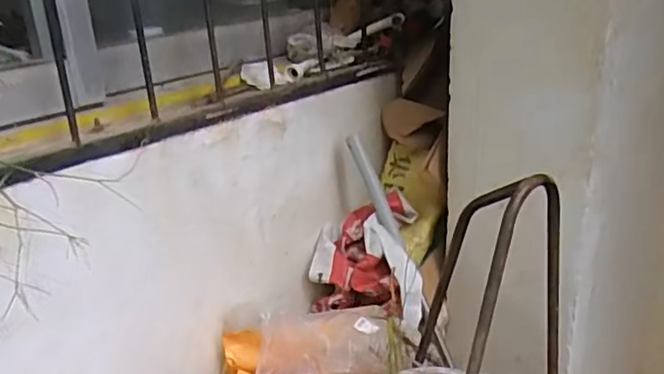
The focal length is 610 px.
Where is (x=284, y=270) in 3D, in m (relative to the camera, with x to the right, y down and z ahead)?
(-0.100, 0.174, 1.282)

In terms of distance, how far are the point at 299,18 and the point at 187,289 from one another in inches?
26.30

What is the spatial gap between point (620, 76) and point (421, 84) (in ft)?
1.46

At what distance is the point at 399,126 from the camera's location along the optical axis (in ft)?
4.51

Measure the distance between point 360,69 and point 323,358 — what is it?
0.62 metres

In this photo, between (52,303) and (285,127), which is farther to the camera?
(285,127)

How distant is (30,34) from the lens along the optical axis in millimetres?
937

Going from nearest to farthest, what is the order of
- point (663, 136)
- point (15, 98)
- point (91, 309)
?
point (15, 98) < point (91, 309) < point (663, 136)

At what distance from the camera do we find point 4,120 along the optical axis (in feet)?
2.73

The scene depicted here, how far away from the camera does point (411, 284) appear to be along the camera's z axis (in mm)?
1155

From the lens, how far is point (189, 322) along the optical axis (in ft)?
3.64

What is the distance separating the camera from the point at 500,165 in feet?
3.70

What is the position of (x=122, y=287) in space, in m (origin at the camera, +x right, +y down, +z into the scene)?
(-0.331, 0.158, 0.968)

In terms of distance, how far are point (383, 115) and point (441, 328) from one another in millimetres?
496

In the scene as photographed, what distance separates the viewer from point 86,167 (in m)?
0.89

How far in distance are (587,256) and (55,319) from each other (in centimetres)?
88.5

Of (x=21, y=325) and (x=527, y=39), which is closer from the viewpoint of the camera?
(x=21, y=325)

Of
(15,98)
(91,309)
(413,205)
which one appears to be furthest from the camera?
(413,205)

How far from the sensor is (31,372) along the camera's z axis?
0.89 meters

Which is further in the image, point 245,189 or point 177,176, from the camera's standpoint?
point 245,189

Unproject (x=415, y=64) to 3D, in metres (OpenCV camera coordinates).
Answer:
(0.185, -0.273, 1.366)

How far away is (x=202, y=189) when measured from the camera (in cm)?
105.5
